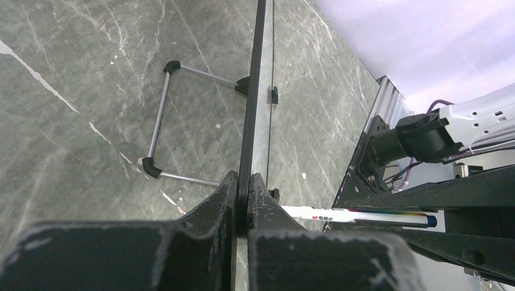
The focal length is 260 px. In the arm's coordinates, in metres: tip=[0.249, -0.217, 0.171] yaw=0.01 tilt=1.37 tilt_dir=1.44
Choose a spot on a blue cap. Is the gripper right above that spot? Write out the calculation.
Blue cap: pixel (432, 219)
Going straight down, the gripper lands at: (163, 219)
Offset right in the picture ≈ 0.134 m
Offset up in the picture ≈ -0.015 m
Picture right, in the arm's axes = (cos(yaw), sin(yaw)) = (cos(0.01), sin(0.01)) = (1.000, 0.010)
Picture up, in the arm's axes = (-sin(yaw), cos(yaw)) = (-0.010, 1.000)
Move = offset right * picture right + offset up * picture up = 0.134 * (1.000, 0.010) + (-0.015) * (-0.010, 1.000) = (0.134, -0.014) m
New position = tip + move = (0.249, -0.217) + (0.134, -0.014) = (0.383, -0.231) m
Distance to move = sqrt(0.134^2 + (-0.014)^2) = 0.135 m
Lined up (within 0.02 m)? 0.135 >= 0.02, so no
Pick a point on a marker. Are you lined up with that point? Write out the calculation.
Marker: pixel (398, 218)
Going straight down, the gripper lands at: (163, 219)
Offset right in the picture ≈ 0.119 m
Offset up in the picture ≈ -0.013 m
Picture right, in the arm's axes = (cos(yaw), sin(yaw)) = (cos(0.01), sin(0.01)) = (1.000, 0.010)
Picture up, in the arm's axes = (-sin(yaw), cos(yaw)) = (-0.010, 1.000)
Move = offset right * picture right + offset up * picture up = 0.119 * (1.000, 0.010) + (-0.013) * (-0.010, 1.000) = (0.119, -0.012) m
New position = tip + move = (0.249, -0.217) + (0.119, -0.012) = (0.368, -0.229) m
Distance to move = sqrt(0.119^2 + (-0.012)^2) = 0.120 m
Lined up (within 0.02 m)? 0.120 >= 0.02, so no
